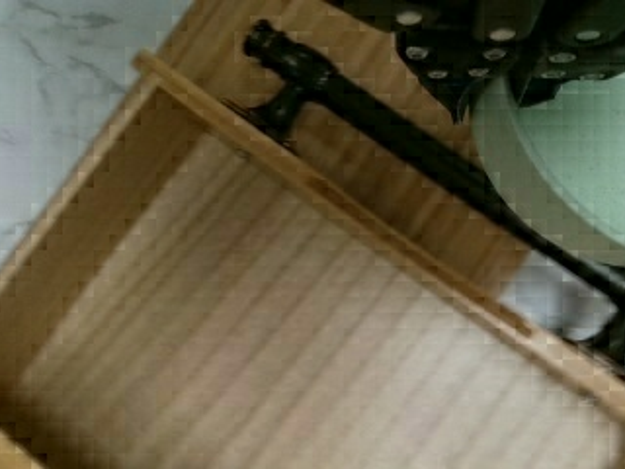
Need depth of pixel x=24, y=176 from the camera. -> 47.1 cm
How do pixel x=36, y=69 and pixel x=125, y=153 compare, which is closer to the camera? -> pixel x=125, y=153
Estimate how far from the lens pixel x=129, y=122 is. -> 33.7 cm
Check: pixel x=334, y=131 nearer than 20 cm to camera? Answer yes or no. -> no
